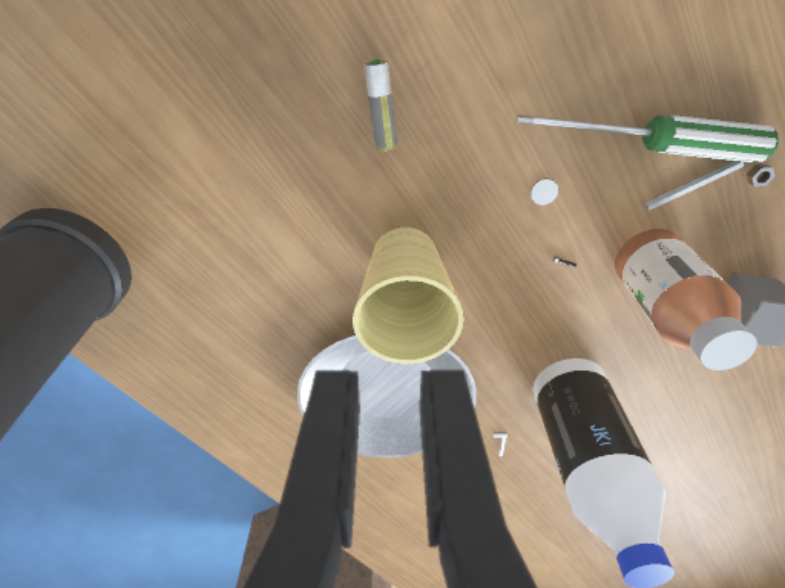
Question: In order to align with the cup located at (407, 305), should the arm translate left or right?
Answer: Right, I think.

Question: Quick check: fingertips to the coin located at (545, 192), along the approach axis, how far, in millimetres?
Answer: 249 millimetres forward.

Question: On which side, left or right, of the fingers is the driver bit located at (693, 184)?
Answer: Right, as far as I can tell.

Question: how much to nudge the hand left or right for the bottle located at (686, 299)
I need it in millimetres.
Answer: Roughly 180 millimetres right.

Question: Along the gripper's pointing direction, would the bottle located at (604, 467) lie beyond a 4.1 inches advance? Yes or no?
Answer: yes

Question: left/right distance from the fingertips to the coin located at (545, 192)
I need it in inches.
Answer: 4.2 inches right to line up with the coin located at (545, 192).

